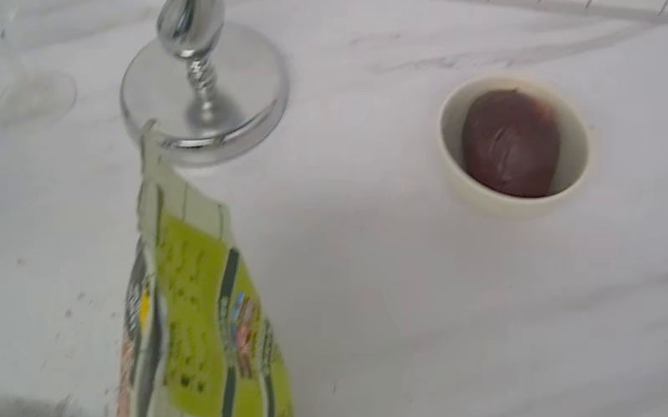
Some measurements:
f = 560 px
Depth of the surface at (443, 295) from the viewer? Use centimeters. It's 41.4 centimeters away.
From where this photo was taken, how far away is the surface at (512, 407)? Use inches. 14.8 inches.
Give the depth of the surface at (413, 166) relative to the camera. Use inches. Roughly 18.6 inches from the viewpoint.
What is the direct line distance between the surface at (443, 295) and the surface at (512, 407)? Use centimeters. approx 8.1 centimeters
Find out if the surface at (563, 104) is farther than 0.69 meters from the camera No.
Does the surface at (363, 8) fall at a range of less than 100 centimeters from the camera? Yes.
